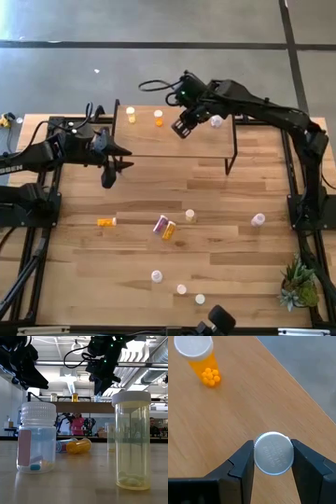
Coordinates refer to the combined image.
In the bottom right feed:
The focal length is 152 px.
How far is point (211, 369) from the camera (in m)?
0.141
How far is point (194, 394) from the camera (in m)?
0.162
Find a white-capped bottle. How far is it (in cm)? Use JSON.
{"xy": [273, 452], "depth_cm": 9.4}
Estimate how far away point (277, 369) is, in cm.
17.7
